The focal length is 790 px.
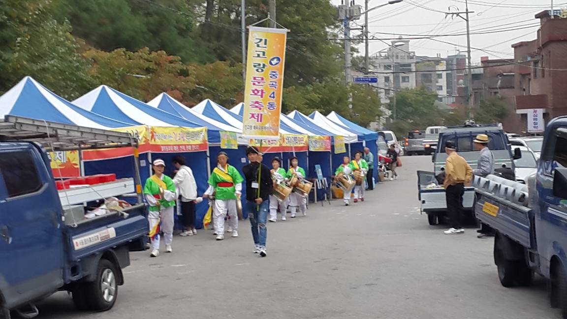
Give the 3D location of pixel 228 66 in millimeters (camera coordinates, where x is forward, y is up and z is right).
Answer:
(35969, 4232, -2512)

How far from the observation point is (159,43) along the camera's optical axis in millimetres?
36875

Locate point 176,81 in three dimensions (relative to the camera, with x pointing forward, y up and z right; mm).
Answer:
(30469, 2979, -4114)

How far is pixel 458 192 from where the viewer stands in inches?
633

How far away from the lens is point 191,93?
34812 mm

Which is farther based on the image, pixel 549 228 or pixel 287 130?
pixel 287 130

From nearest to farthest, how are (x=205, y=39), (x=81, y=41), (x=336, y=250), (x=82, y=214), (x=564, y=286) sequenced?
(x=564, y=286) → (x=82, y=214) → (x=336, y=250) → (x=81, y=41) → (x=205, y=39)

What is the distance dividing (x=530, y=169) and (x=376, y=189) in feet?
44.3

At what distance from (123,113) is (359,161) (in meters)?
11.7

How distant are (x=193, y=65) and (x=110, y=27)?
13.1ft

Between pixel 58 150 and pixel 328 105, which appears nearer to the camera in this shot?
pixel 58 150

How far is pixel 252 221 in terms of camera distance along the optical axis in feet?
45.6

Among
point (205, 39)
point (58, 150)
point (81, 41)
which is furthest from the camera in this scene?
point (205, 39)

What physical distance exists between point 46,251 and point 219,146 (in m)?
12.6

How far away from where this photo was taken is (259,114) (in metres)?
18.3

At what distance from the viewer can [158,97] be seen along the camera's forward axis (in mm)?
21688

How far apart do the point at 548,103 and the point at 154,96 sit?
3932 centimetres

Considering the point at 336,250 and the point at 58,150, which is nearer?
the point at 58,150

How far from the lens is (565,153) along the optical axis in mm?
8156

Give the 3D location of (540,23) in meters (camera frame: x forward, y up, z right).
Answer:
(62.06, 10.65, 20.13)

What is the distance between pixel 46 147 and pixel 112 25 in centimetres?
2189

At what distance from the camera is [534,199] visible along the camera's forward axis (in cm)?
862

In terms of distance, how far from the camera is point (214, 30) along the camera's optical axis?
151 ft
